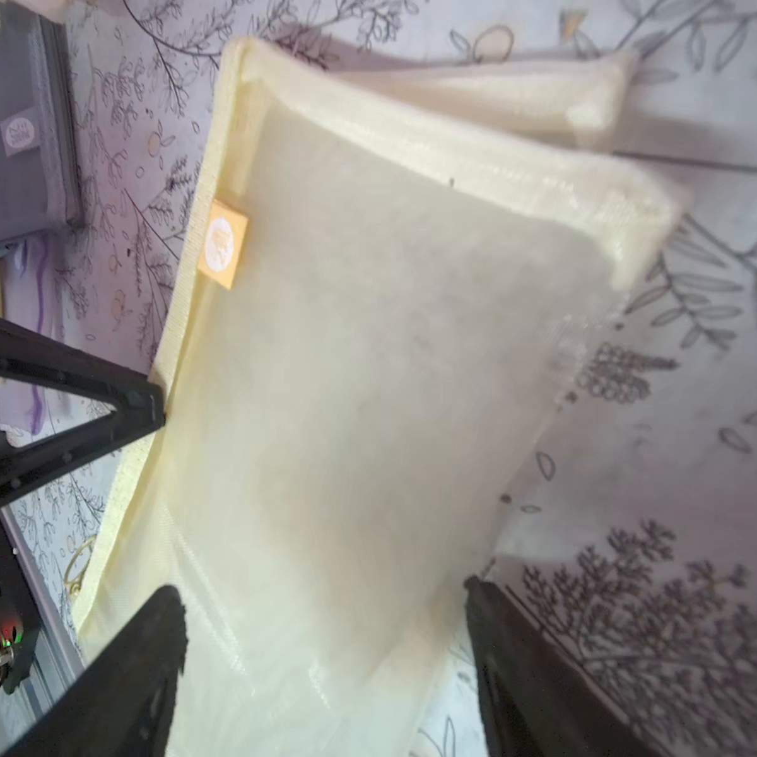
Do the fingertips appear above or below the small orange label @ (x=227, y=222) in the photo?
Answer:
Below.
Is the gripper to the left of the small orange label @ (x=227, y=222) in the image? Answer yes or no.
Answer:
No.
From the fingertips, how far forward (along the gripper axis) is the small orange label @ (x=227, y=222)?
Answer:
3.1 in forward.
